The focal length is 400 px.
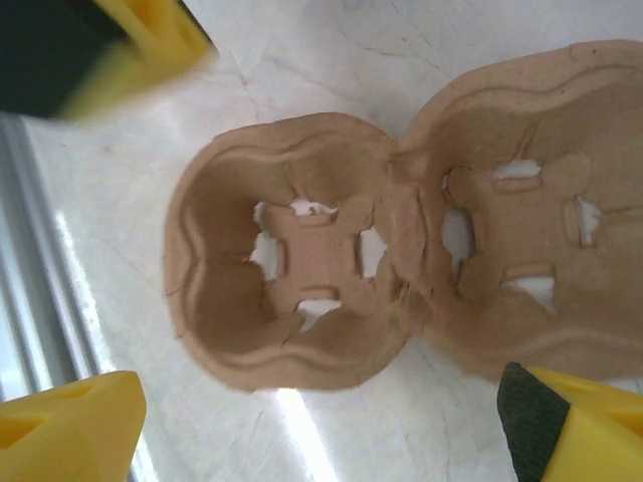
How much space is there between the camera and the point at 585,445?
0.213ft

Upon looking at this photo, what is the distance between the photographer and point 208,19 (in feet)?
0.771

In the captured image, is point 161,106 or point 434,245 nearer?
point 434,245

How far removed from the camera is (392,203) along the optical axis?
0.134 meters

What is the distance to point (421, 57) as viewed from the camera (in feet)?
0.635

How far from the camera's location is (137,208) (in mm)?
234

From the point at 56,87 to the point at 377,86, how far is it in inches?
5.94

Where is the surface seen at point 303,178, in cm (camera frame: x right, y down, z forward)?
(-0.6, -2.8, 17.5)

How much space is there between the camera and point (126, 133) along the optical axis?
0.243 metres

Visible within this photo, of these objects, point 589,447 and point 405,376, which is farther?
point 405,376

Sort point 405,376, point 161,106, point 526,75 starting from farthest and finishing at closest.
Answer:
point 161,106, point 405,376, point 526,75

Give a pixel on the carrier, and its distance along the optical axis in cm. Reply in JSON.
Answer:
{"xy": [402, 271], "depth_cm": 13.4}

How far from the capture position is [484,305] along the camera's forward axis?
161 mm

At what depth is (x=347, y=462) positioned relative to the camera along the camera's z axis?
0.595ft

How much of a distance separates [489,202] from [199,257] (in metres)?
0.129

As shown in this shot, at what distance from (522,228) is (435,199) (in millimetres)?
46

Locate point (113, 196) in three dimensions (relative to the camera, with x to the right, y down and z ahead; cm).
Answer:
(-12.5, -2.8, 24.1)

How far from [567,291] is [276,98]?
168mm
